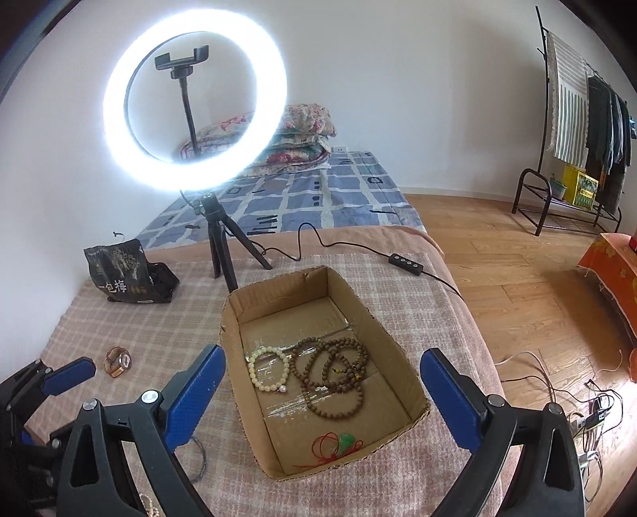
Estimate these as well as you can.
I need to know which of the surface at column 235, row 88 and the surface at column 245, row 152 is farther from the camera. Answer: the surface at column 235, row 88
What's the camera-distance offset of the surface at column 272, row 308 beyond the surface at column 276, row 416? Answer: 12.7 cm
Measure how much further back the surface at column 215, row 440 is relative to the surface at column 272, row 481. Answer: 3.6 cm
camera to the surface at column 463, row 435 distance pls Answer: 6.0 cm
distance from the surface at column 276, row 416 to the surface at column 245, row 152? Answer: 32.7 cm
